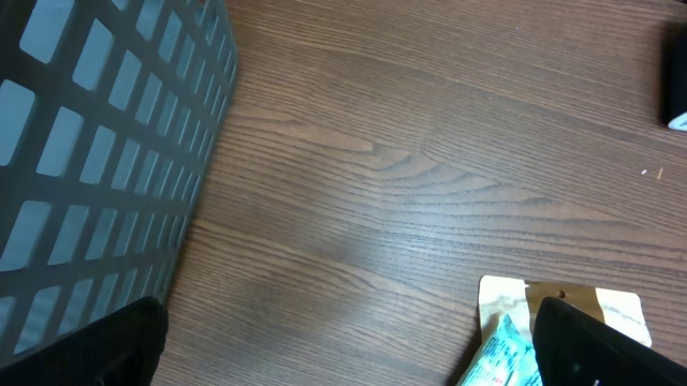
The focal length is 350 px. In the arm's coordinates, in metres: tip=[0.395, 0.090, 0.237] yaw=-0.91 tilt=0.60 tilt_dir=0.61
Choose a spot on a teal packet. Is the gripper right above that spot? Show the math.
Teal packet: pixel (505, 366)
Going straight down, the gripper lands at: (332, 266)
Offset right in the image ≈ 0.148 m
Offset up in the image ≈ -0.081 m
Image right, in the arm's axes = (cos(yaw), sin(yaw)) = (cos(-0.91), sin(-0.91)) = (0.614, -0.790)
Image up, in the arm's axes = (-sin(yaw), cos(yaw)) = (0.790, 0.614)
Move = offset right × image right + offset up × image up = 0.148 × (0.614, -0.790) + (-0.081) × (0.790, 0.614) = (0.027, -0.167) m
Goal = tip + move = (0.395, 0.090) + (0.027, -0.167) = (0.422, -0.077) m
Distance to move = √(0.027² + (-0.167)²) = 0.169 m
Lined up (within 0.02 m)? 0.169 ≥ 0.02, so no
